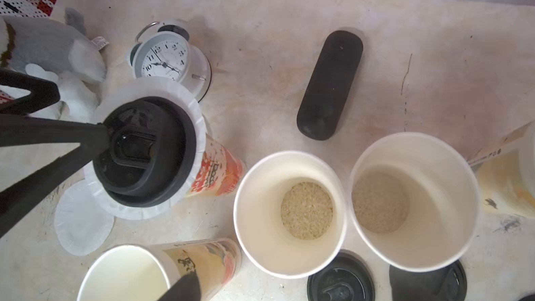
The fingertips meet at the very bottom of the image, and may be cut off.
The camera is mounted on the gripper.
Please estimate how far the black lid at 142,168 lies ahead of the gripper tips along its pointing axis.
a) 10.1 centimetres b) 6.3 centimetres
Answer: a
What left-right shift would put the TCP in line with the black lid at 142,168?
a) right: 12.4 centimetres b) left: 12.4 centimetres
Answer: b
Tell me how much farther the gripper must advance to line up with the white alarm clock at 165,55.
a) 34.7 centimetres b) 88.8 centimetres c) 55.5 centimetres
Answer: a
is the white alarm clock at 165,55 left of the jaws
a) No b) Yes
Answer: b
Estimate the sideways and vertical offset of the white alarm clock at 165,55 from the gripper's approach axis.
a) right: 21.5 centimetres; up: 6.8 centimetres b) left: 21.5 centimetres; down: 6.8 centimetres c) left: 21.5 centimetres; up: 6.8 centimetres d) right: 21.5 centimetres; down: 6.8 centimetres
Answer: c
